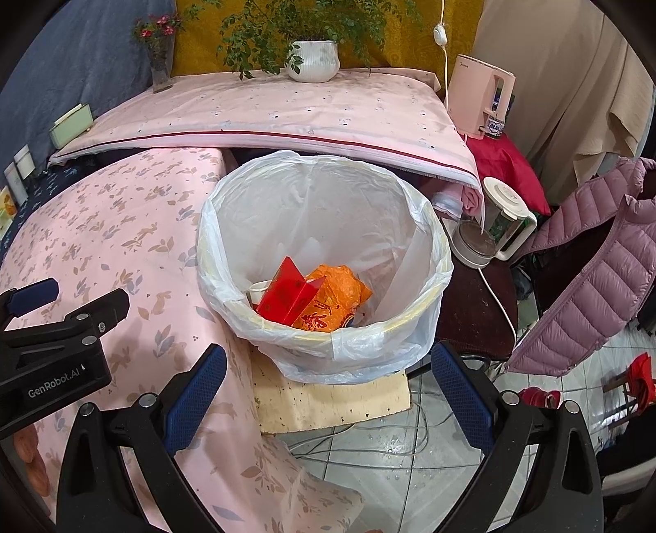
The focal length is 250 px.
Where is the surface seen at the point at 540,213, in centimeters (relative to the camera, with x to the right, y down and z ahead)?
(62.6, -18.4, 54.3)

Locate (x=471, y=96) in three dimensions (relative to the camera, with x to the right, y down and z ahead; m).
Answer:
(0.380, -0.480, 0.476)

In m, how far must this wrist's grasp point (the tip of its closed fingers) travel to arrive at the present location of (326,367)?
0.08

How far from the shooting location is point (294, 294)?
30.8 cm

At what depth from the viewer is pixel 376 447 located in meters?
0.72

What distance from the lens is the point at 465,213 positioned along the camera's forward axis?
1.226 feet

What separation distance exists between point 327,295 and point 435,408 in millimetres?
764

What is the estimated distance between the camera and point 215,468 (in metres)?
0.12

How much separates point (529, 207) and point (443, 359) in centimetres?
73.3

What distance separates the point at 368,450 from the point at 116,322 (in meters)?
0.87

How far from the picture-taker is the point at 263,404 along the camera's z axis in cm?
35.8

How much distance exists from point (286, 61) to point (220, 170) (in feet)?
1.51

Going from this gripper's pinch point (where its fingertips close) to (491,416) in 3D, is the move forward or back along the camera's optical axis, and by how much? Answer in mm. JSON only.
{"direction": "back", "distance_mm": 71}

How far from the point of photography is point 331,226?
1.243 ft

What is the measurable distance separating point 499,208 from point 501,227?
62 millimetres

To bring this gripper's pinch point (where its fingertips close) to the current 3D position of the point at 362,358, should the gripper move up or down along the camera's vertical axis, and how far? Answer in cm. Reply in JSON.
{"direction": "down", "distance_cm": 2.0}

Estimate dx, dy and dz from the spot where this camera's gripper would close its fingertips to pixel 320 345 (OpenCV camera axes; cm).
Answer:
(-0.7, 0.9, 3.4)

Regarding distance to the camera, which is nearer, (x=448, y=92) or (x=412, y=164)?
(x=412, y=164)

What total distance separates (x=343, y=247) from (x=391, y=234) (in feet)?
0.31

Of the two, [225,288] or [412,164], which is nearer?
[225,288]

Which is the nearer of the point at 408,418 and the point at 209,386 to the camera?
the point at 209,386

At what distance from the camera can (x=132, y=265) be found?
20.9cm

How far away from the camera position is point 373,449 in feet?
2.34

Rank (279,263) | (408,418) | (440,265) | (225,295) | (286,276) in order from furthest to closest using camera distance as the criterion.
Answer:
(408,418), (279,263), (286,276), (440,265), (225,295)

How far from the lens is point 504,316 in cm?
52.3

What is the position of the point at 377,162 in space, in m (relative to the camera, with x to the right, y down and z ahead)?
(0.068, -0.159, 0.329)

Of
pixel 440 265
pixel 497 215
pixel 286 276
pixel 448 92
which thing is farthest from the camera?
pixel 448 92
